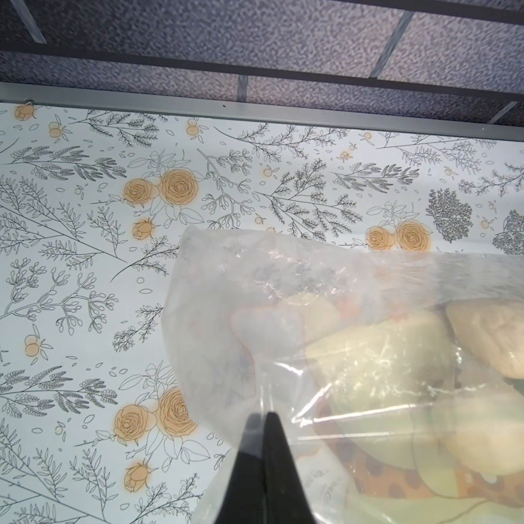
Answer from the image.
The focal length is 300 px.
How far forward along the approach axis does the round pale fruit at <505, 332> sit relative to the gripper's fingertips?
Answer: Roughly 4.9 in.
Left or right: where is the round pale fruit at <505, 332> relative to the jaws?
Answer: For the round pale fruit at <505, 332>, it's right.
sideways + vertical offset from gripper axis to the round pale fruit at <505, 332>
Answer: You'd move 7.9 in to the right and 2.7 in down.
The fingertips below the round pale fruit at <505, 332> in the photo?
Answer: Yes.
